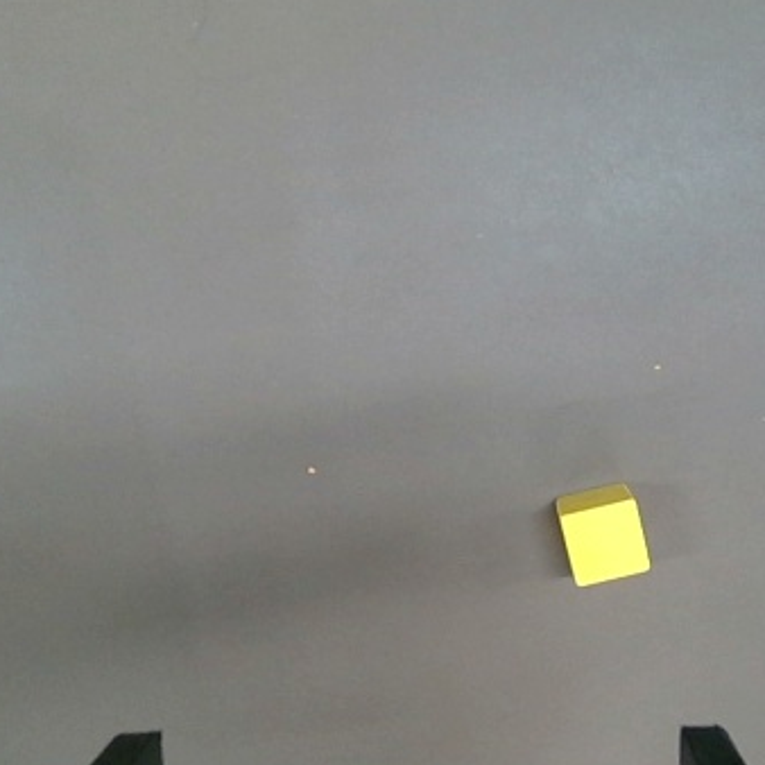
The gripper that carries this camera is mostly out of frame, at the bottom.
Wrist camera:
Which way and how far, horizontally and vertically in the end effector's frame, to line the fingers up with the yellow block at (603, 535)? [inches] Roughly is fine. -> Right by 4 inches, down by 2 inches
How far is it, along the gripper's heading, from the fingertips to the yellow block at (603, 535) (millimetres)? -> 389 millimetres
